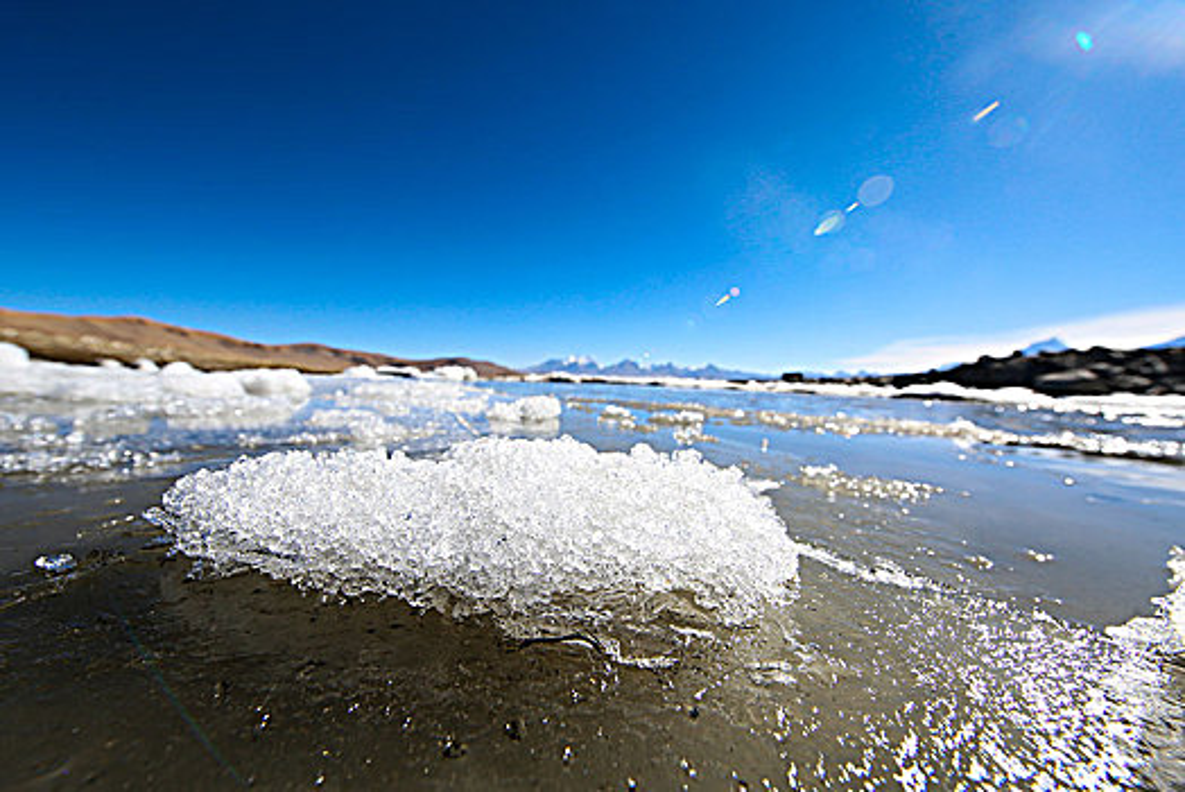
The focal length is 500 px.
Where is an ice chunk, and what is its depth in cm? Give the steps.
Position in the image: (494, 528)
Endpoints: (159, 514), (792, 546)
Span in pixels = sqrt((792 - 159)^2 + (546 - 514)^2) = 634 px
Real span: about 38.0 cm
Distance from the camera = focal length * real span / span in pixels = 500 * 38.0 / 634 = 30.0 cm
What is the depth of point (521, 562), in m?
0.287
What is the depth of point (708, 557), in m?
0.295
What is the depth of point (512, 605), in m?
0.281
